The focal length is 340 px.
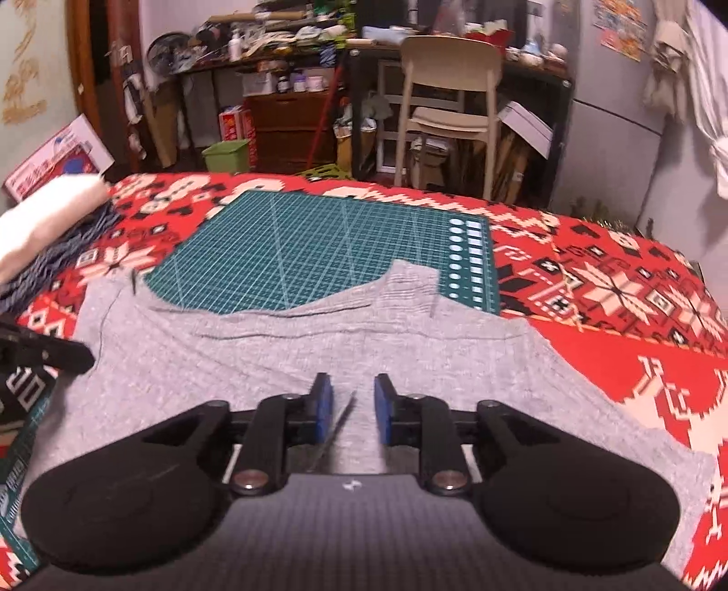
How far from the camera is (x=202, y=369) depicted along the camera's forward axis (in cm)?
17.9

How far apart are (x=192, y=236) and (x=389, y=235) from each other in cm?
20.2

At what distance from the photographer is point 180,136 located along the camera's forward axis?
2120 mm

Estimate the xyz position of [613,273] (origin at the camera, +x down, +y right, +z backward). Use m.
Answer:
(-0.026, 0.274, -0.274)

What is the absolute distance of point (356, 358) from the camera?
18.6 centimetres

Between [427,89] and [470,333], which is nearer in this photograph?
[470,333]

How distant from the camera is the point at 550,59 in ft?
3.23

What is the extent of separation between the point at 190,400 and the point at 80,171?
5.341 ft

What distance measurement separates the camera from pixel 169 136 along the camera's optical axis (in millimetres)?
2081

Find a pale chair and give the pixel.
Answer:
(450, 109)

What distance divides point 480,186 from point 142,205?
138.4cm

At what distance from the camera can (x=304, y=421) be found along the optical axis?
8.6 centimetres

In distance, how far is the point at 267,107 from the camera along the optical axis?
5.122 feet

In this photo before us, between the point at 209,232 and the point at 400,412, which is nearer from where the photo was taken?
the point at 400,412

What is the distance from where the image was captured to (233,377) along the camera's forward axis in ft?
0.58

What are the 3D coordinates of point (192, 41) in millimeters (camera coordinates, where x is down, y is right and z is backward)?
(-1662, -1022, -1525)

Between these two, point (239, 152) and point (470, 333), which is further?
point (239, 152)

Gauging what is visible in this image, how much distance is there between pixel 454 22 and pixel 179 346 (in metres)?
1.65
